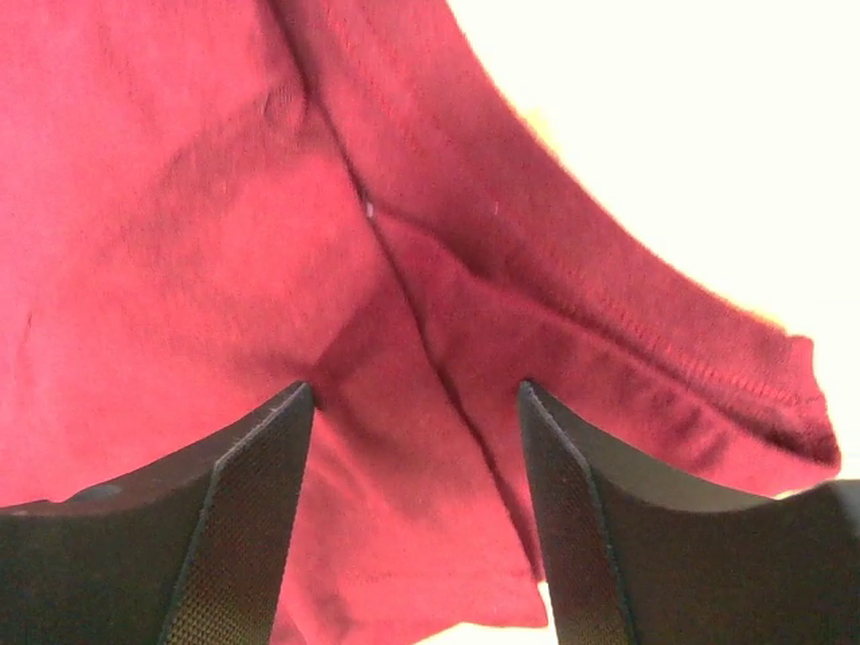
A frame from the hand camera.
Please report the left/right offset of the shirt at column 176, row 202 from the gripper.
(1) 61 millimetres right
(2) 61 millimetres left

2

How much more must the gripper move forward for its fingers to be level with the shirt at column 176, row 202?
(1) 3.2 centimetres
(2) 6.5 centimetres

1

